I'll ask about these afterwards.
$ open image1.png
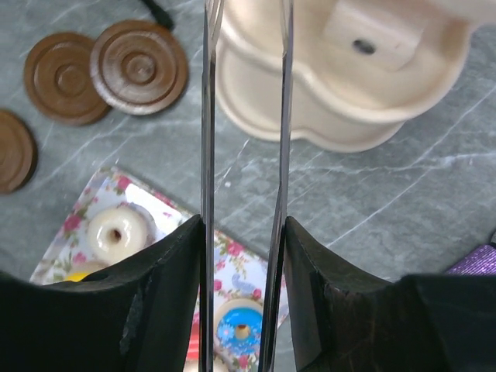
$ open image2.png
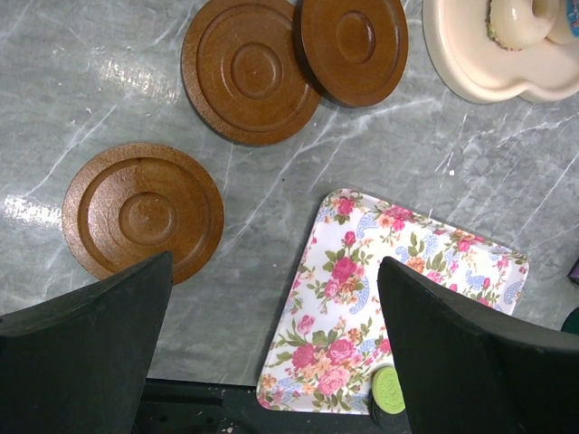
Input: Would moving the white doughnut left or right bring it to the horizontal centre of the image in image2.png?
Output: left
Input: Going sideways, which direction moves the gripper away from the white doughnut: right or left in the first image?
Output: right
